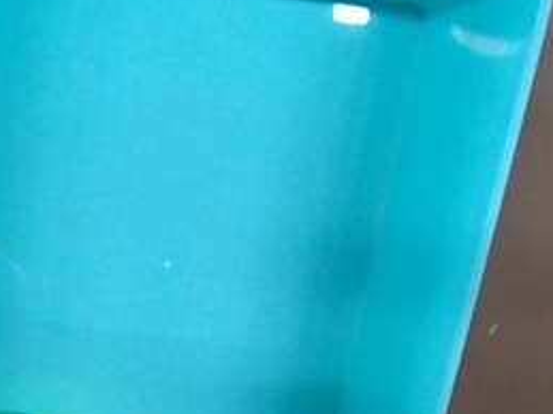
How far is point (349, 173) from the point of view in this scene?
0.44 metres

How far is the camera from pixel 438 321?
14.65 inches

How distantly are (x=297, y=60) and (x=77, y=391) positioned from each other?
208mm

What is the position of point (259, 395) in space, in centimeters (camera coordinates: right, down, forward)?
(-1.0, 10.4, 45.3)

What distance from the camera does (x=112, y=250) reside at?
0.42m

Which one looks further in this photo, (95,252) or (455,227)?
(95,252)

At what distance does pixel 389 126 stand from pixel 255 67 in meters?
0.08

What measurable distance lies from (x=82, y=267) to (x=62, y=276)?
0.44 inches

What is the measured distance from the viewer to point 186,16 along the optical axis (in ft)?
1.34

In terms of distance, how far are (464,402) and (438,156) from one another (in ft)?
0.52

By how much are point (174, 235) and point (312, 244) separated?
7.3 cm

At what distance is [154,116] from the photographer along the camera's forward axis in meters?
0.42

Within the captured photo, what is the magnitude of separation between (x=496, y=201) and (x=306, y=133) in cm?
11.6

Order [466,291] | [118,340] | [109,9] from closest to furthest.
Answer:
[466,291] → [109,9] → [118,340]

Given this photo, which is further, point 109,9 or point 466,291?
point 109,9

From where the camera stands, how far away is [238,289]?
0.44 meters

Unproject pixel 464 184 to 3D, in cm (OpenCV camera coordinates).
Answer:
(7.8, -0.9, 37.2)

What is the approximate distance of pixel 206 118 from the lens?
1.382 feet

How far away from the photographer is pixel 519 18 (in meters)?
0.35

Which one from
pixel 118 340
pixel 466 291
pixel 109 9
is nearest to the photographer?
pixel 466 291

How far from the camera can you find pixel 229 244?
435 millimetres

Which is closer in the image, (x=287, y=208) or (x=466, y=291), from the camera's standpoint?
(x=466, y=291)

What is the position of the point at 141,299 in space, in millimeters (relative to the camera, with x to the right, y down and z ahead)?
(-71, 49, 431)
